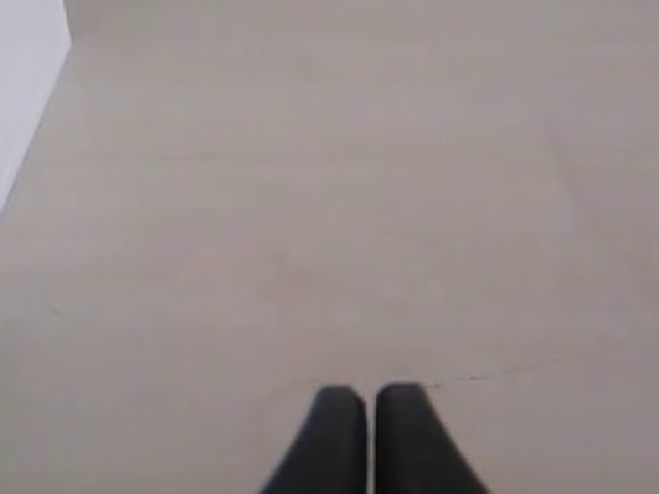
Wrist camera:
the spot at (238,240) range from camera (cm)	41.0
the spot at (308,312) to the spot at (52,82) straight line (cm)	22.8
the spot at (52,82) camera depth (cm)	51.1
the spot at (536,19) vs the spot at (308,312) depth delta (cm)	21.5
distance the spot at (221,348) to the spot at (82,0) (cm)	33.4
